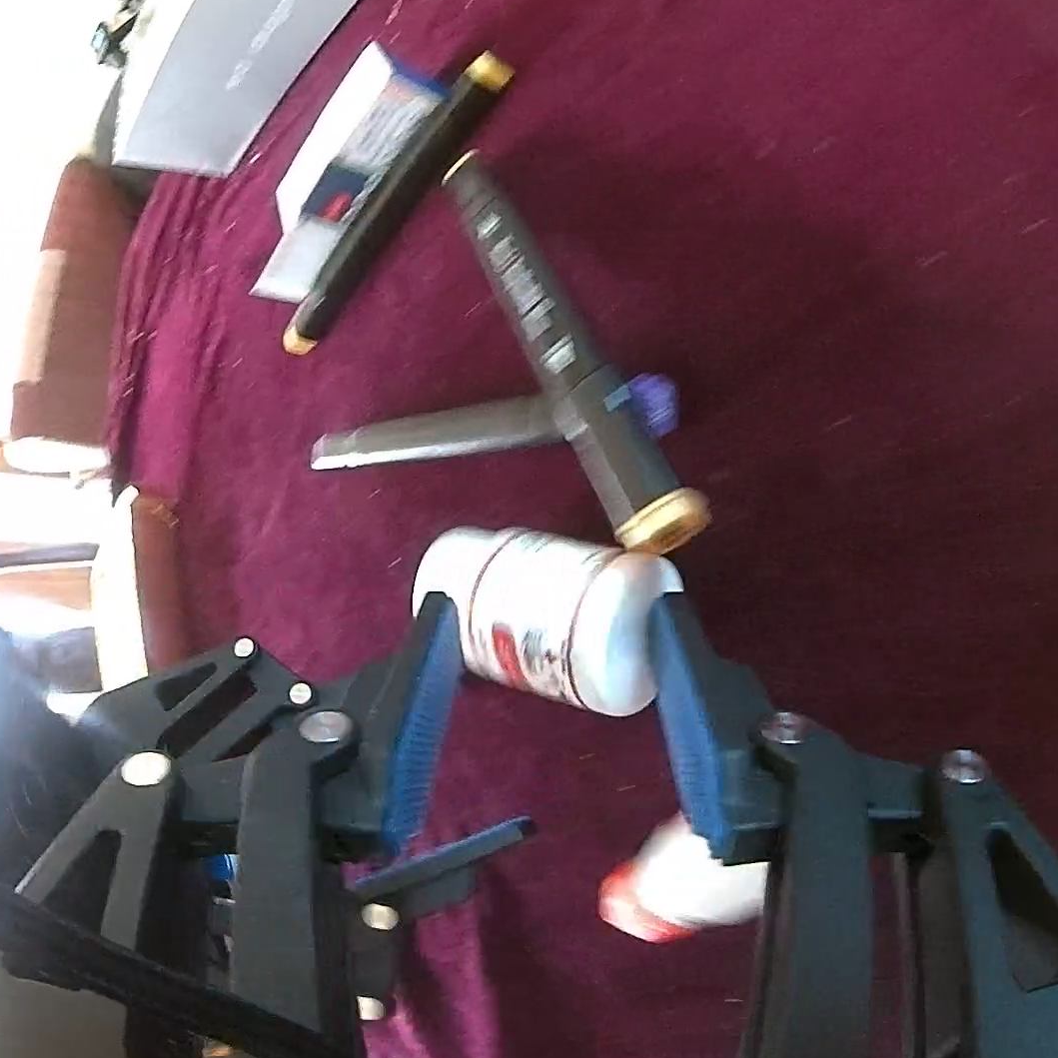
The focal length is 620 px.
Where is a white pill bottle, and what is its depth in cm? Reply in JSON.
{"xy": [548, 610], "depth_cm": 12.2}
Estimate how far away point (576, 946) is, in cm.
15.9
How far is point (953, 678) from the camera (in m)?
0.103
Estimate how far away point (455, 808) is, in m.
0.198
